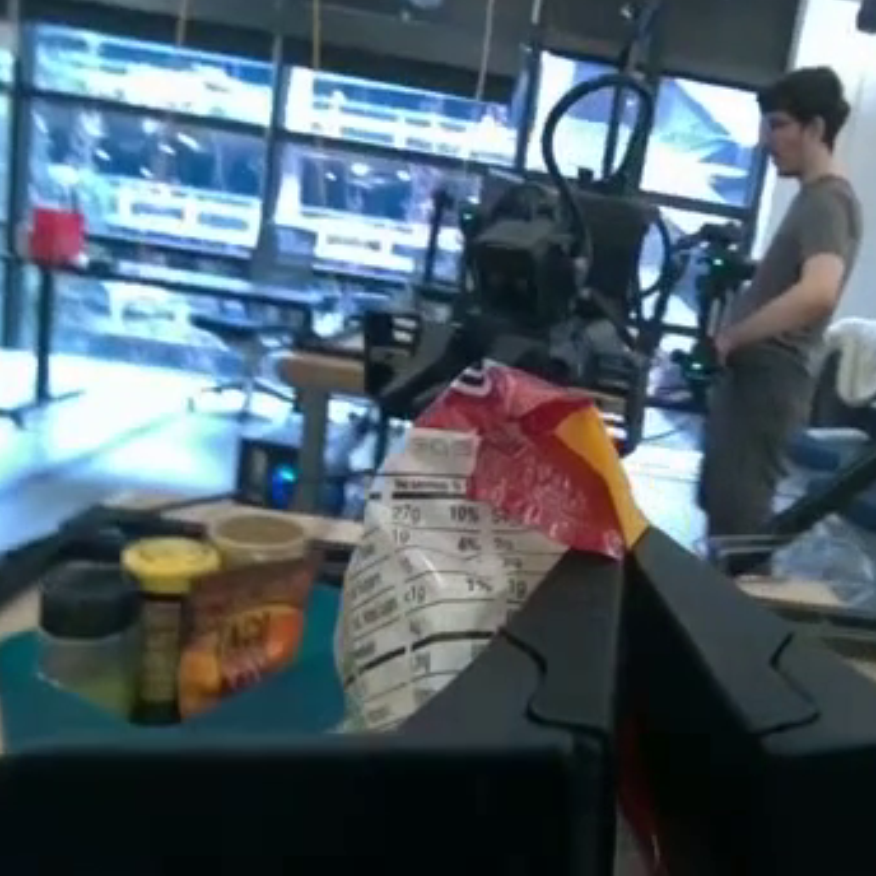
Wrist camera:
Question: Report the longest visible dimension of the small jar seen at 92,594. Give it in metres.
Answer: 0.066

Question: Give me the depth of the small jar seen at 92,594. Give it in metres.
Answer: 0.399

